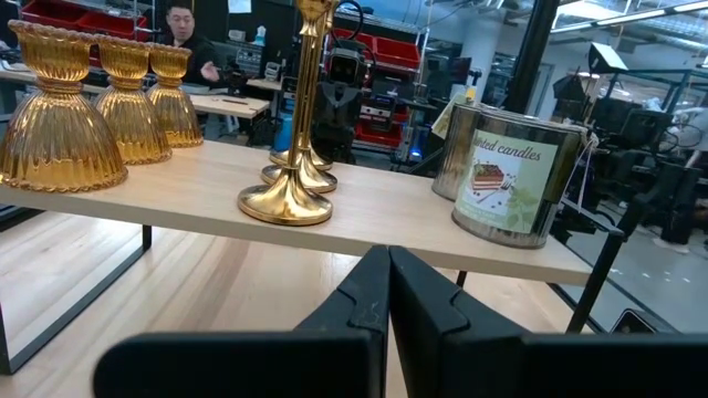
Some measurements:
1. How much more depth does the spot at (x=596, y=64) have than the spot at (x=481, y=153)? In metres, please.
3.009 m
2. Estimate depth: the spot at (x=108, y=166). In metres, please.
0.236 m
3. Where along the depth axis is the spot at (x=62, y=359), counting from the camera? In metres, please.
0.272 m
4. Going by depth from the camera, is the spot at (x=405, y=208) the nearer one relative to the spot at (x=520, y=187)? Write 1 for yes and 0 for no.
0
